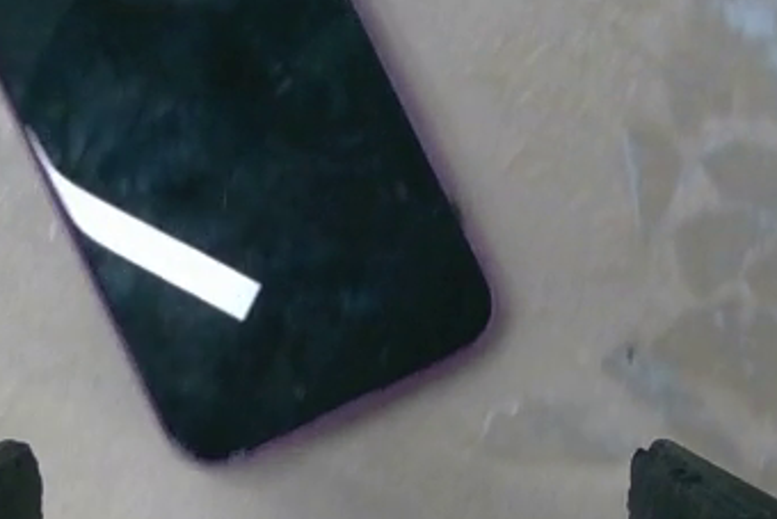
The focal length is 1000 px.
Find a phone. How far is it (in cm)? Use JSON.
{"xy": [229, 154], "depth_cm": 19.3}
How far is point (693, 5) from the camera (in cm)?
18.7
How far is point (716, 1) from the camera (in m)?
0.19
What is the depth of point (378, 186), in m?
0.19
